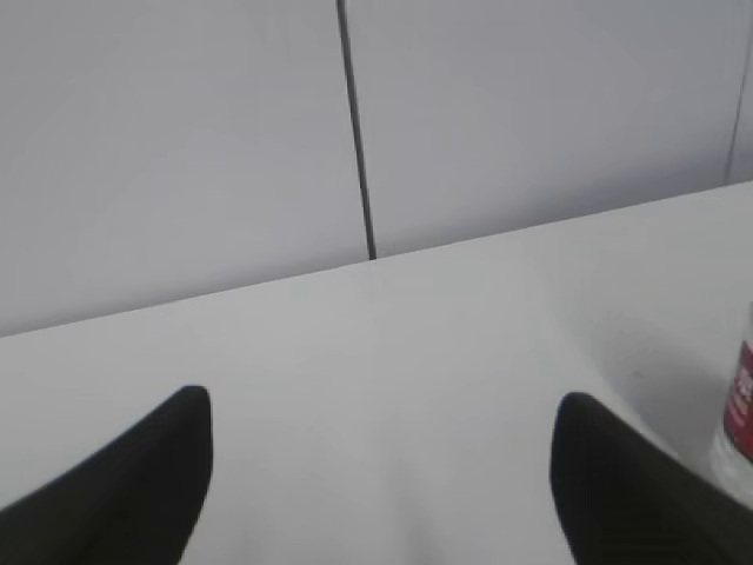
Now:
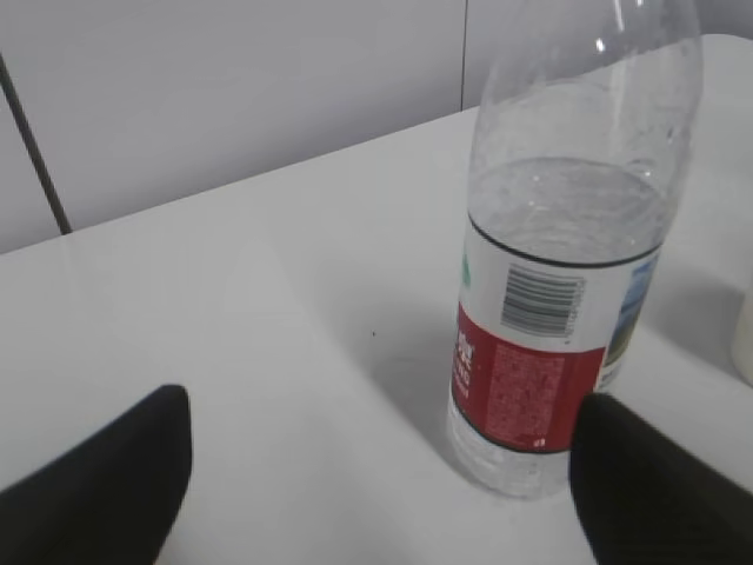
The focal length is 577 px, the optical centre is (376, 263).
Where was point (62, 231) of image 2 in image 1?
[370, 257]
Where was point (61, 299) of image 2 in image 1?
[374, 306]
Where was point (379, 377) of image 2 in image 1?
[642, 410]
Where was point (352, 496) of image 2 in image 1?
hidden
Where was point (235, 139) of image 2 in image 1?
[510, 196]
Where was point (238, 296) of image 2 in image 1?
[510, 323]
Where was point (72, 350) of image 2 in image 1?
[384, 343]
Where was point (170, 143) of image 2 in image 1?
[458, 195]
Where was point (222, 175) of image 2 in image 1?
[494, 226]
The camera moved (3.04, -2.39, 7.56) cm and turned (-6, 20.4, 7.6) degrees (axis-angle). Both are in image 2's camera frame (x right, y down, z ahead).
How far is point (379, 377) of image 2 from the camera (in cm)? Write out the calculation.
Same point in image 1: (642, 410)
Lens distortion: small
Corrected for the turn = (642, 410) rotated by (6, -20.4, -7.6) degrees = (429, 317)
Parallax in y = 317 − 377 = -60 px
Pixels from centre = 317 − 263 = 54 px
Depth = (focal length × move down − pixels from centre × move ahead) ÷ parallax = (577 × (-2.39) − 54 × 7.56) ÷ (-60) = (-1379.03 − 408.24) ÷ (-60) = -1787.27 ÷ (-60) = 29.8 cm
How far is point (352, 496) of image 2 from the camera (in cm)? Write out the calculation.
Same point in image 1: hidden, so can't triangulate
Estimated depth ≈ 23.9 cm
